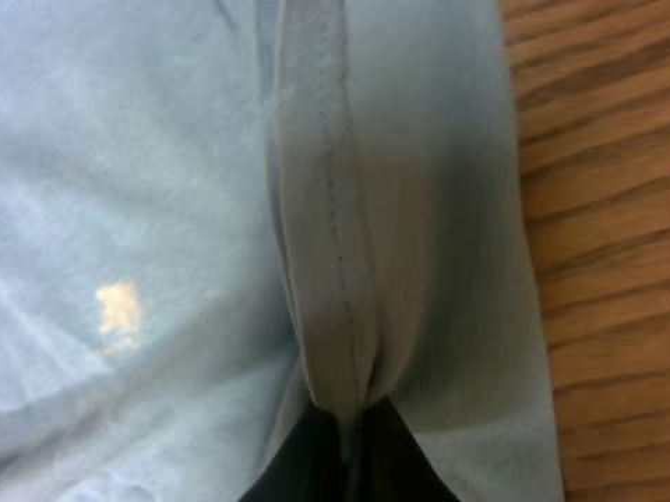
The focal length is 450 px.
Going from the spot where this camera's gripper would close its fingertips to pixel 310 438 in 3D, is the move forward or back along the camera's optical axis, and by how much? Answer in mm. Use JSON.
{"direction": "back", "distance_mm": 25}

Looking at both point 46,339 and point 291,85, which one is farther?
point 46,339

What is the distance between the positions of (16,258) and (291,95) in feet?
0.279

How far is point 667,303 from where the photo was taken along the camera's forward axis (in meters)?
0.096

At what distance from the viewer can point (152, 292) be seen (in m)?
0.117

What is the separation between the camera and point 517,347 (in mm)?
103

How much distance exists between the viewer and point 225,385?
0.389 feet

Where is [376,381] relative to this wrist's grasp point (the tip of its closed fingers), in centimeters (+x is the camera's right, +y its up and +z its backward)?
(0.7, 0.3, -1.4)

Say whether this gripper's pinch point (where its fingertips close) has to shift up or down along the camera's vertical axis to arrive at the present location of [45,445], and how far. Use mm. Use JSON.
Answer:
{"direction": "down", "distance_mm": 21}

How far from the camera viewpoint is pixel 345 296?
0.353 ft

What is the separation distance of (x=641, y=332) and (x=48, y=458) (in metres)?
0.160

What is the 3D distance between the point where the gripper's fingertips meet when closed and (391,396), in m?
0.018

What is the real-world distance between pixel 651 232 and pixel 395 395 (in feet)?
0.222

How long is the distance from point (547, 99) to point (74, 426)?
147 mm

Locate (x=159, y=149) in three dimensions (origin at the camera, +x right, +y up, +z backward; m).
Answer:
(-0.042, 0.024, -0.109)

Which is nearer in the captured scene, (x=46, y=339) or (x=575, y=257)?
(x=575, y=257)

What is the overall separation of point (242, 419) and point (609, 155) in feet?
0.353

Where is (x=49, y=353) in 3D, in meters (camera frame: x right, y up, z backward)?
(-0.077, -0.028, -0.125)

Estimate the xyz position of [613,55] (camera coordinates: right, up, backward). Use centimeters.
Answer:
(5.7, 4.0, -9.0)

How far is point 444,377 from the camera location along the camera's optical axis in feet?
0.352

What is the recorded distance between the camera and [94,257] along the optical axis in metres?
0.118

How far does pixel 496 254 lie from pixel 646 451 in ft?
0.193

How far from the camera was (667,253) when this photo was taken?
0.094m

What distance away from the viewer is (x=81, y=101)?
110 mm
